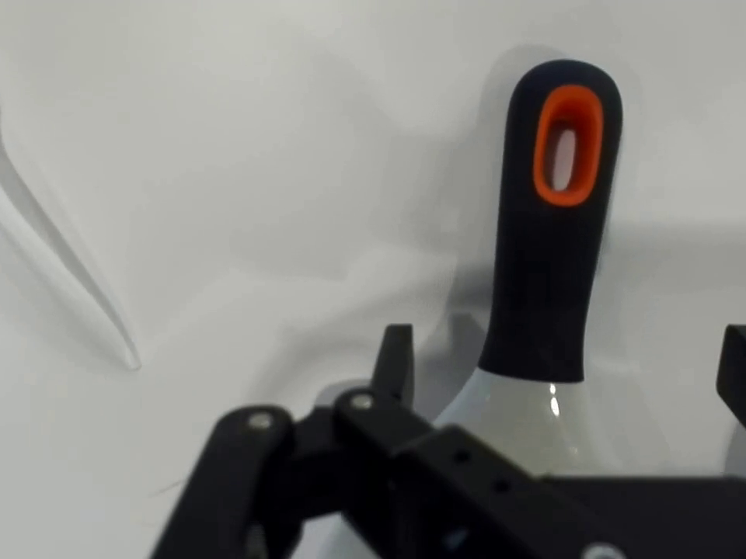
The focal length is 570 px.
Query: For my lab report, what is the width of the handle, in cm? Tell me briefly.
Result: The width across the handle works out to 3.4 centimetres.
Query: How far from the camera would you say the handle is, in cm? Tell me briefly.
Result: Looking through the camera, the handle is about 17.8 centimetres away.
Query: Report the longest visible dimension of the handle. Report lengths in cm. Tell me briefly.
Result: Lengthwise, the handle comes in at around 10.5 centimetres.
